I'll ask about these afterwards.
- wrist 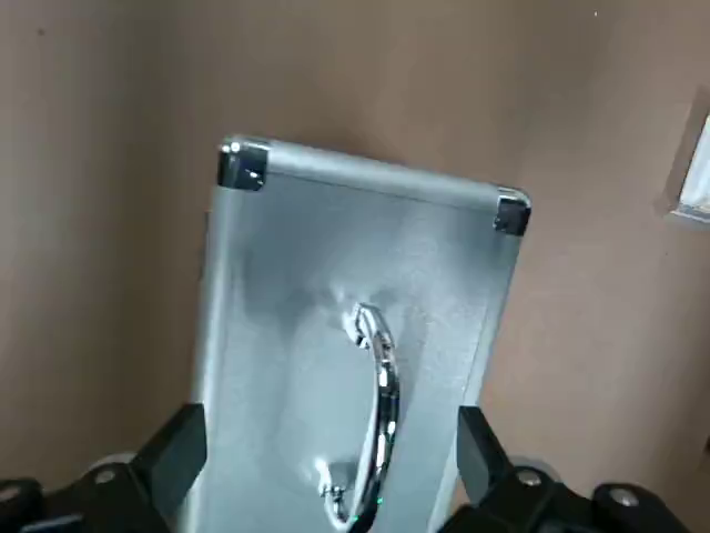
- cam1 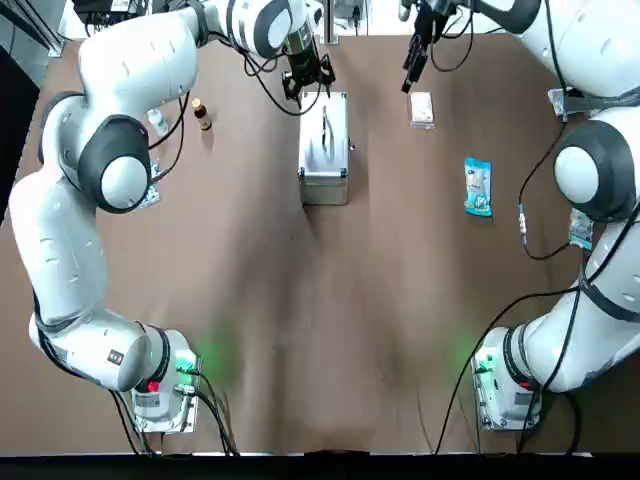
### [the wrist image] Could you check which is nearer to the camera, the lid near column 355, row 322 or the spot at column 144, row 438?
The lid near column 355, row 322 is closest.

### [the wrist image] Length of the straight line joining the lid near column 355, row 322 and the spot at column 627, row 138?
Best guess: 13.4 inches.

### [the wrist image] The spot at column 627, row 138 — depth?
Somewhere near 15.3 inches.

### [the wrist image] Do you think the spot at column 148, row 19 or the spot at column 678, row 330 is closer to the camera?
The spot at column 148, row 19 is closer.

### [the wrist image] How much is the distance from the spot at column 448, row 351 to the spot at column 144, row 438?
About 11.4 inches.

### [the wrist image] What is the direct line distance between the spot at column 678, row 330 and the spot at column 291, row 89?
roughly 18.1 inches

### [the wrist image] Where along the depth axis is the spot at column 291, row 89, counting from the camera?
Somewhere near 12.7 inches.

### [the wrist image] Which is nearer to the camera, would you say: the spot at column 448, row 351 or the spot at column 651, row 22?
Pretty sure it's the spot at column 448, row 351.

